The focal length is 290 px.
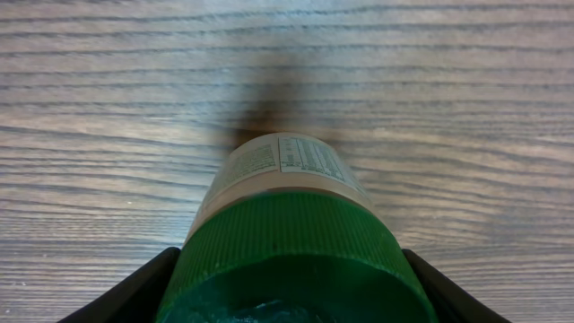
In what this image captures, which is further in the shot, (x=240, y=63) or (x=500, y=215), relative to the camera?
(x=500, y=215)

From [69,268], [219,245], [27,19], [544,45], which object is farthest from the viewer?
[69,268]

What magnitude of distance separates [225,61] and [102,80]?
6.0 centimetres

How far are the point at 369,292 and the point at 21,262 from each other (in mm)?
205

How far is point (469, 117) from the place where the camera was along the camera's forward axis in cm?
16.0

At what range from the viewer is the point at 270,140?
11.9cm

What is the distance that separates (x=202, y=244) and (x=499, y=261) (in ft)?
0.698

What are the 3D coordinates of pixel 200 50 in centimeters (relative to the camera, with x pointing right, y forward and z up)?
(-4.2, 13.9, 5.3)

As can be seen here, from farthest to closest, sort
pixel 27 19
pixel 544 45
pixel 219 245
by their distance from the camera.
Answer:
pixel 544 45 > pixel 27 19 > pixel 219 245

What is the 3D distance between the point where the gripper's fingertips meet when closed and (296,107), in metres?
0.084

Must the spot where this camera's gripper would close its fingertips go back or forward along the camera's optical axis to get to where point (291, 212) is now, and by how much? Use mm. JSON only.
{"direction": "back", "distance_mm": 30}

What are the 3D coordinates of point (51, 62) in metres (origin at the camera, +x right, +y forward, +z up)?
(-0.111, 0.136, 0.047)

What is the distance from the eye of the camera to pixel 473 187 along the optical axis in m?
0.174

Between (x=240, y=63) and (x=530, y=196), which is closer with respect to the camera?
(x=240, y=63)

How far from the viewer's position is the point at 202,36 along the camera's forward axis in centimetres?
13.7

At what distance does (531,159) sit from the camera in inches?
6.74

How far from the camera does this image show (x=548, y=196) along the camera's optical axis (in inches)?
7.11

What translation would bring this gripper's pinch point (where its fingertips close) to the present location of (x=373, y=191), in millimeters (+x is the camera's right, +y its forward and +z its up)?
(51, 75, 17)

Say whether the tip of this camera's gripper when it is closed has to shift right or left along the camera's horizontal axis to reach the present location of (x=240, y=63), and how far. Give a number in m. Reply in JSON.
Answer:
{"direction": "left", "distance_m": 0.022}

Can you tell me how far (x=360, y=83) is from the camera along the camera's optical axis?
0.150 meters

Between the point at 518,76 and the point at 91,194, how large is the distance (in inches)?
9.43

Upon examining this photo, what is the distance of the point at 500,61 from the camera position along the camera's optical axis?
0.495ft

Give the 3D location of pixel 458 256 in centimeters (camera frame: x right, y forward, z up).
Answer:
(11.3, 19.1, -6.2)

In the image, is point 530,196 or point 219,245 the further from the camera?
point 530,196

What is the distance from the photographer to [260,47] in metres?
0.141

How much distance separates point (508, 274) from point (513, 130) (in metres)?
0.105

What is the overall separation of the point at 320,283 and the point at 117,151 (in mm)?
137
